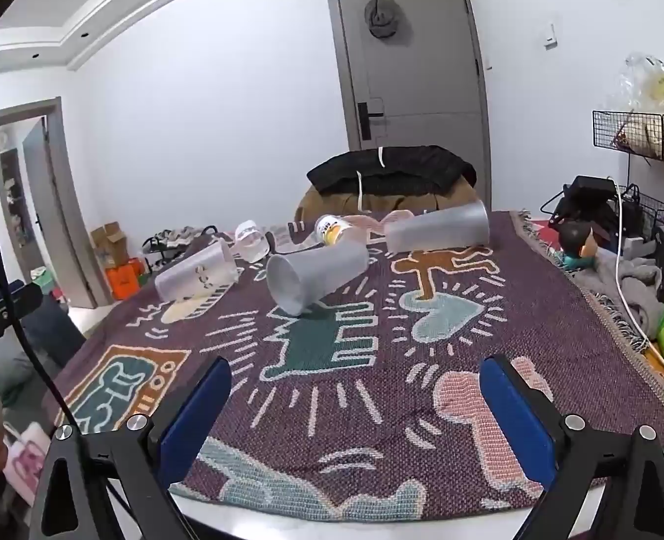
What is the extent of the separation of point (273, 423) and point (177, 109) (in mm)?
2228

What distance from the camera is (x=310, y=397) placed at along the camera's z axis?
0.912 feet

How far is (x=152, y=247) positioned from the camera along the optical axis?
6.448ft

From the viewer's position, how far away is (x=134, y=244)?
7.502ft

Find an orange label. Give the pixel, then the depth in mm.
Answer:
(333, 230), 550 mm

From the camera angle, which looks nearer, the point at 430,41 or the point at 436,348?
the point at 436,348

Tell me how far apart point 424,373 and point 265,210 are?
74.23 inches

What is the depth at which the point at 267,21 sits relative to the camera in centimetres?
142.7

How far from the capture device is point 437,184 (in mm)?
734

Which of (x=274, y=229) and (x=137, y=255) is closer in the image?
(x=274, y=229)

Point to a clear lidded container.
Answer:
[251,243]

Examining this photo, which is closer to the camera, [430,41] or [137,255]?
[430,41]

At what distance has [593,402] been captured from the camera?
18.0cm

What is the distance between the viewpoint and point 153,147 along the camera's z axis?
188.5cm

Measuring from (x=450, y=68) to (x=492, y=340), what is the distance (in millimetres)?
1810

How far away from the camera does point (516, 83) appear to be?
3.449 feet

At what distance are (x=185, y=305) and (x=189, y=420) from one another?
0.475m

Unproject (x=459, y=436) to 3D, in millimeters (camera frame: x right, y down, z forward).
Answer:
(101, 136, 205)

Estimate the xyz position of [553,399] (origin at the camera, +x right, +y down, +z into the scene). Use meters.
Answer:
(0.198, 0.119, 0.202)
